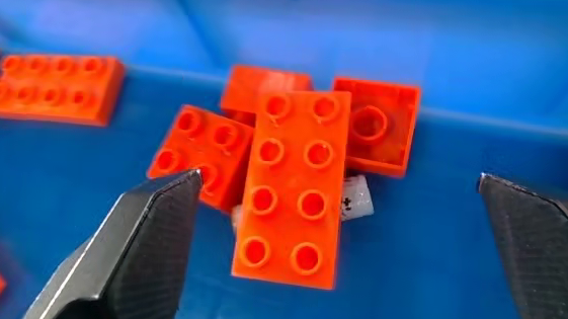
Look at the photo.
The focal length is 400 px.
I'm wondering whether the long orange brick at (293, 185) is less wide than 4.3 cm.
Yes
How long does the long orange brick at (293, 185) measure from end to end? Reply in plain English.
About 5.9 cm.
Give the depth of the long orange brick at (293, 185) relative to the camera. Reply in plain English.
That's 11.8 cm.
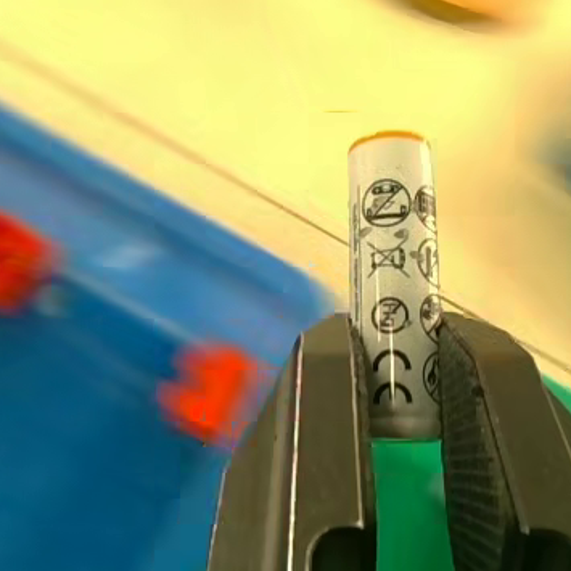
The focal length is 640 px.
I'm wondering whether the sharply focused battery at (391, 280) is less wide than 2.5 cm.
Yes
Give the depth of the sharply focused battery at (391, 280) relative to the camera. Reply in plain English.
That's 9.9 cm.
